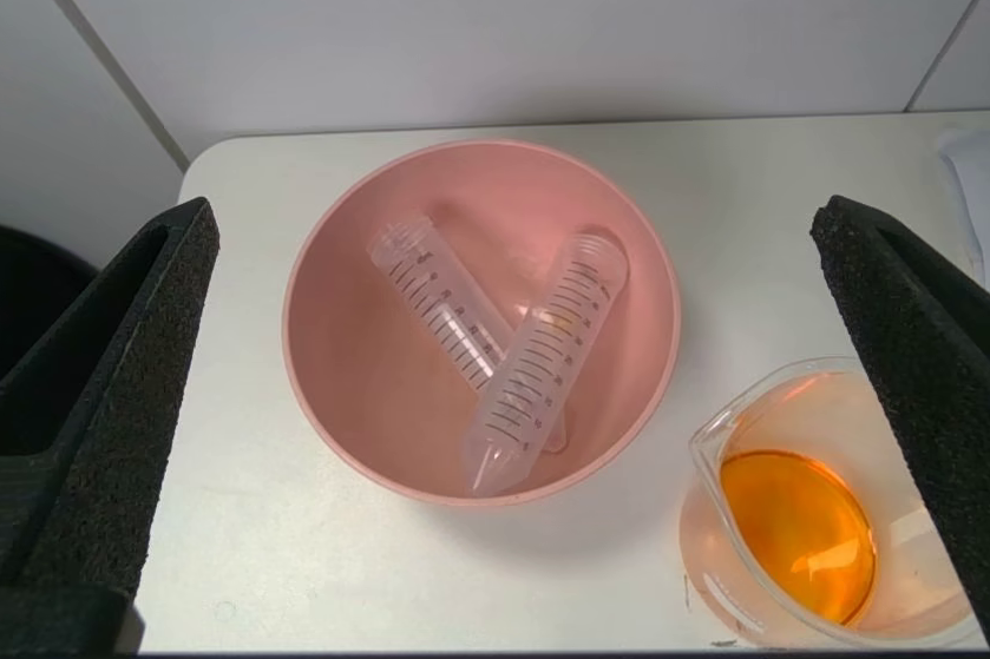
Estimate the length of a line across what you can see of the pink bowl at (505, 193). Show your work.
Physical size ≈ 14.9 cm
Edge pixels: (283, 323), (680, 323)
Apparent size = 680 − 283 = 397 px
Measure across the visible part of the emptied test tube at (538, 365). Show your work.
Physical size ≈ 2.8 cm
Edge pixels: (508, 350), (574, 384)
Apparent size = √((574 − 508)² + (384 − 350)²) = 74 px
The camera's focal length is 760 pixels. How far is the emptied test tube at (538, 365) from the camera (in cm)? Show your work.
Distance = focal length × physical size ÷ apparent size = 760 × 2.8 ÷ 74 = 28.8 cm
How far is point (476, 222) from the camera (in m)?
0.349
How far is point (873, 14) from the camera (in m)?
0.338
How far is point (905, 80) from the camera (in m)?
0.375
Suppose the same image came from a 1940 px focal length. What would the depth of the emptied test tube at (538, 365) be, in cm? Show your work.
Distance = focal length × physical size ÷ apparent size = 1940 × 2.8 ÷ 74 = 73.4 cm
